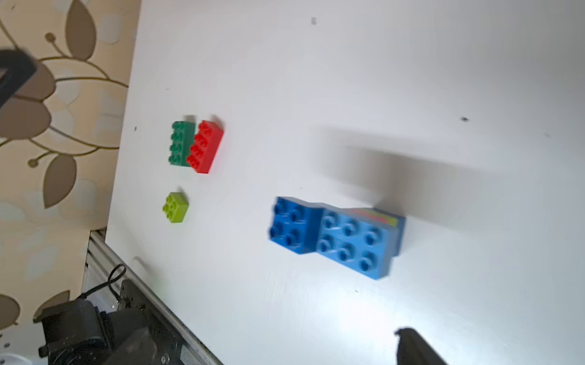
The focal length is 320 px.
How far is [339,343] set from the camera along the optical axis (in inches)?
11.77

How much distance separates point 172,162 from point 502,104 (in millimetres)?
402

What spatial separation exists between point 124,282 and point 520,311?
57.6 cm

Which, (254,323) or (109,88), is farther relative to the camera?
(109,88)

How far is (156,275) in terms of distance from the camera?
499 mm

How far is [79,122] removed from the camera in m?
0.607

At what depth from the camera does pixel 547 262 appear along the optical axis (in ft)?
0.700

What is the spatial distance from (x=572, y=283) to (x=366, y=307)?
0.136m

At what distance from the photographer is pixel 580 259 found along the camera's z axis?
20.5 centimetres

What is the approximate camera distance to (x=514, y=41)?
226 millimetres

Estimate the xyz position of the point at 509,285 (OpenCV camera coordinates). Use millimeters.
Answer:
(141, 63, 225)

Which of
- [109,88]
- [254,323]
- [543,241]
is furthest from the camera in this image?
[109,88]

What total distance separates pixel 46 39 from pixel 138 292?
45.4 centimetres

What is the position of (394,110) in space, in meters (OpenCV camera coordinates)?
(0.085, -0.057, 0.274)

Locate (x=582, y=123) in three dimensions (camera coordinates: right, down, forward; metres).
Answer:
(0.173, -0.034, 0.205)

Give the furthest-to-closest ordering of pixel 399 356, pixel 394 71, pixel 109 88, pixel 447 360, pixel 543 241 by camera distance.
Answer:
1. pixel 109 88
2. pixel 394 71
3. pixel 447 360
4. pixel 543 241
5. pixel 399 356

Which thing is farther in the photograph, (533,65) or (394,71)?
(394,71)

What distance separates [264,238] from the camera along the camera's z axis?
35.8 cm

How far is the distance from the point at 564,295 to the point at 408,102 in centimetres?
15.4

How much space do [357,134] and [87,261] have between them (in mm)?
696

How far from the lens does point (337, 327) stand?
30.0cm

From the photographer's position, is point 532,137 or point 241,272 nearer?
point 532,137

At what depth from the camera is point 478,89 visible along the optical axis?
238 millimetres
